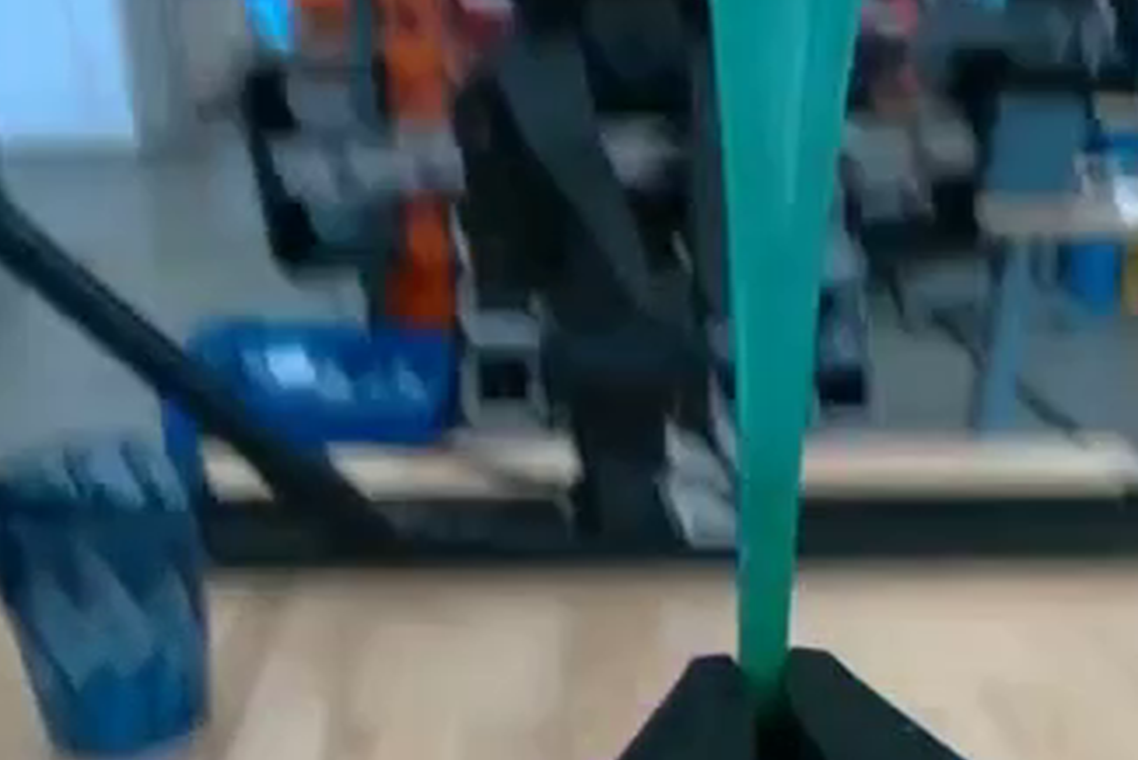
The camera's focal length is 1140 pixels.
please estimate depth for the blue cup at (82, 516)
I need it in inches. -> 16.7 inches.
